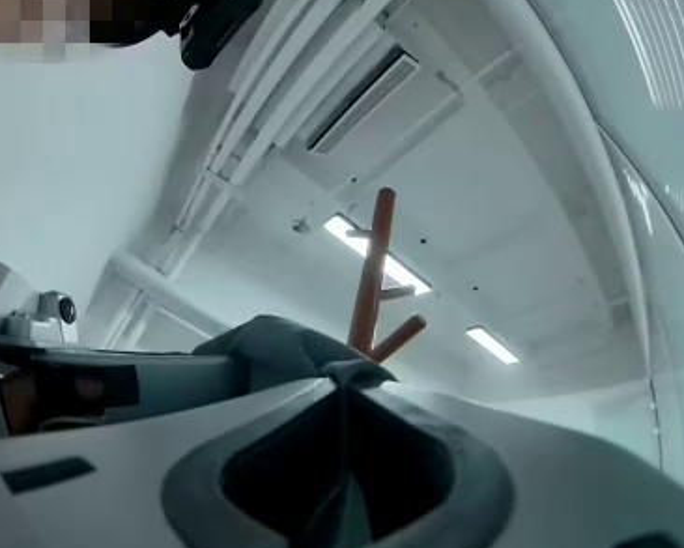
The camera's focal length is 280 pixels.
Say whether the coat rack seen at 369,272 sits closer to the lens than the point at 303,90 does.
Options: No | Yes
Yes
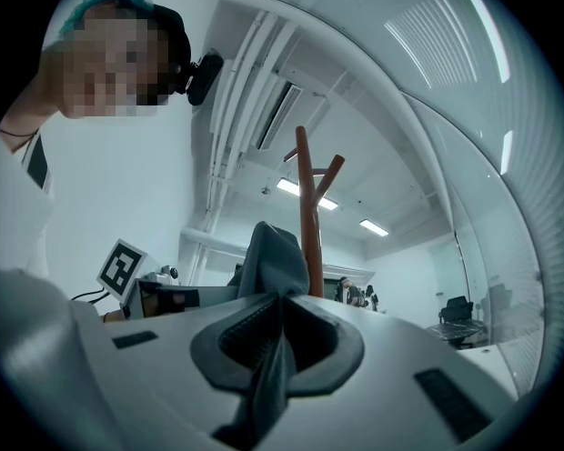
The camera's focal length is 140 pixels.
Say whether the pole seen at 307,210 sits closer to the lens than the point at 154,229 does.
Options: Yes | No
Yes
